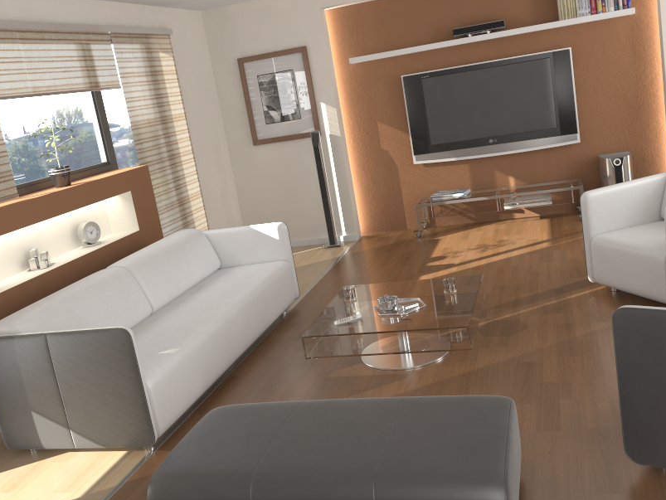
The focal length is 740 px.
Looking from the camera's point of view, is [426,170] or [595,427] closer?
[595,427]

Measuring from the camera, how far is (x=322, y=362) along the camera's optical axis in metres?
4.37

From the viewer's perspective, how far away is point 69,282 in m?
4.88

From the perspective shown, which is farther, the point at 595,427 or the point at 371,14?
the point at 371,14

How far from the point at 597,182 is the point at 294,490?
5.45 m

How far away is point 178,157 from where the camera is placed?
6613 mm

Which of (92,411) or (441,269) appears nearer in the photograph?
(92,411)

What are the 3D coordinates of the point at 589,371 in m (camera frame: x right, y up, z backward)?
(1.27, -0.60, -3.65)

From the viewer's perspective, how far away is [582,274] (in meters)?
5.19

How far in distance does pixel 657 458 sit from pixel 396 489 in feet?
3.32

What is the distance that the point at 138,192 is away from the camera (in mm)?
5785

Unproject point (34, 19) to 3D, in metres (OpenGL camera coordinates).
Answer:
(-2.01, 1.55, -4.94)

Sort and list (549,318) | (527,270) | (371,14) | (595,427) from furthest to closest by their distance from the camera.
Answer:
(371,14) > (527,270) > (549,318) > (595,427)

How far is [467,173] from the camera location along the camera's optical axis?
732 cm

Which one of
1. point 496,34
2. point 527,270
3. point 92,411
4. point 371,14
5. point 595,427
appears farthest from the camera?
point 371,14

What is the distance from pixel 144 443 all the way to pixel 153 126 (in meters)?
3.41

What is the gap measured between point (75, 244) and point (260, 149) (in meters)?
2.66

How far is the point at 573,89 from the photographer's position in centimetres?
677

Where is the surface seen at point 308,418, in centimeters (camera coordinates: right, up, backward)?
(-9, -65, -286)

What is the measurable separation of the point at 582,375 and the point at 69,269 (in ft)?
10.7

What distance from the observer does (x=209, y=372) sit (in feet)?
13.4

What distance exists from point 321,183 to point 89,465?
165 inches

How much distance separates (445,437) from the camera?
8.35 feet
